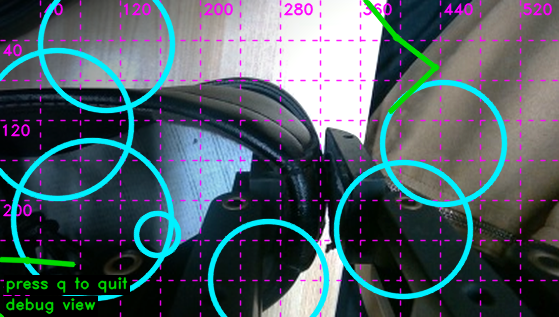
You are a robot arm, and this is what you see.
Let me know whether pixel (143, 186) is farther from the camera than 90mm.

Yes

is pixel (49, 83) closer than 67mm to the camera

No

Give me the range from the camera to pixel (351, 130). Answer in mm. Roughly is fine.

Approximately 170mm

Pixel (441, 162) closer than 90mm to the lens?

No

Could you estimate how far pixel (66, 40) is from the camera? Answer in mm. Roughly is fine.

Approximately 152mm

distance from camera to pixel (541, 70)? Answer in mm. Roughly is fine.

Approximately 162mm

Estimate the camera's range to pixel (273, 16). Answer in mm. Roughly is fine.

Approximately 157mm

